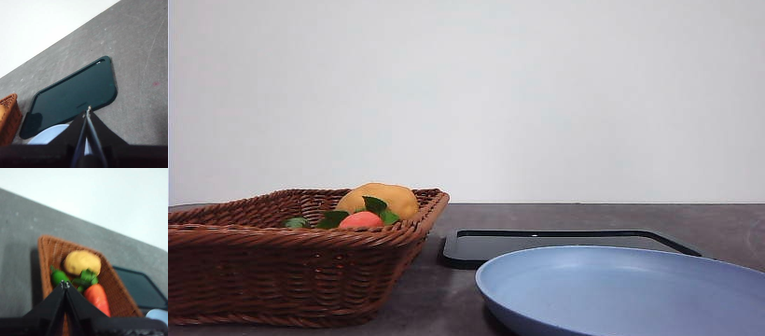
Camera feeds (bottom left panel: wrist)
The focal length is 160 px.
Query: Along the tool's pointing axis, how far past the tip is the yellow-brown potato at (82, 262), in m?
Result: 0.219 m
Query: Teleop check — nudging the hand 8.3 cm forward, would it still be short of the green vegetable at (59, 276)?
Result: yes
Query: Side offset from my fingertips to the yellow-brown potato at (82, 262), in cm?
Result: right: 3.8 cm
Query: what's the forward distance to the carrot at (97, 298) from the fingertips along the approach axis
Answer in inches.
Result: 5.9 in
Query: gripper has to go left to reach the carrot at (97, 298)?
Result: no
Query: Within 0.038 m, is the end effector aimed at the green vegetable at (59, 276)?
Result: no
